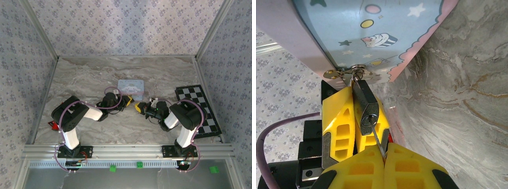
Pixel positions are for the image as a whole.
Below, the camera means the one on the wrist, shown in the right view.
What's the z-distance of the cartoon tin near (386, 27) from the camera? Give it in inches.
about 2.8 in
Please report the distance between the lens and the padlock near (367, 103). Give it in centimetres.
about 10.4 cm
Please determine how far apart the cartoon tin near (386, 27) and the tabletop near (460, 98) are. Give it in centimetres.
about 7.3 cm
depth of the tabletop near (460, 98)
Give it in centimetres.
about 10.8 cm
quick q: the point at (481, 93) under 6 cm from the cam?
no
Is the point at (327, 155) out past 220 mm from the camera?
no
